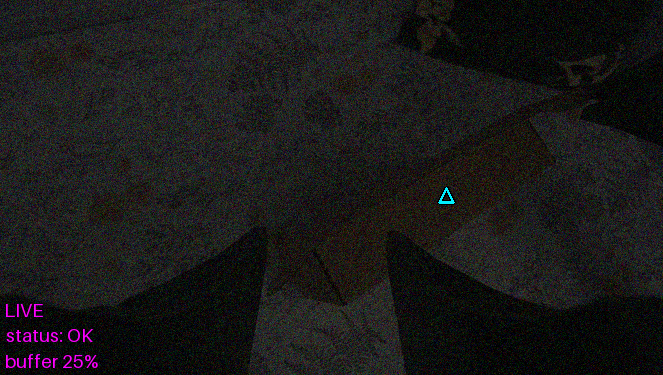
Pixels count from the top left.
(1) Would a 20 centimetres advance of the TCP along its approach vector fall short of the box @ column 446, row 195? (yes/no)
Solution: no
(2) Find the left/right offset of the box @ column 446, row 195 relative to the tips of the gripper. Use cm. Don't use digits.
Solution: right: ten centimetres
